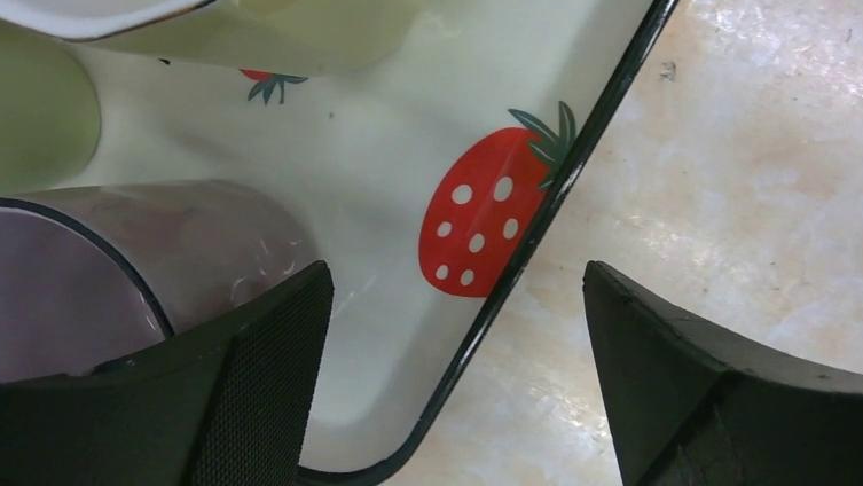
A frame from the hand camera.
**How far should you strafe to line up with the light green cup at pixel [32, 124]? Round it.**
Left by 15 cm

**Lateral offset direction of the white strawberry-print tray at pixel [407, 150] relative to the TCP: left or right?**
Left

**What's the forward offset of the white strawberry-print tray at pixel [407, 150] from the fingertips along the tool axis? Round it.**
5 cm

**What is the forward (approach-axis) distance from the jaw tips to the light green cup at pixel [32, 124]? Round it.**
5 cm

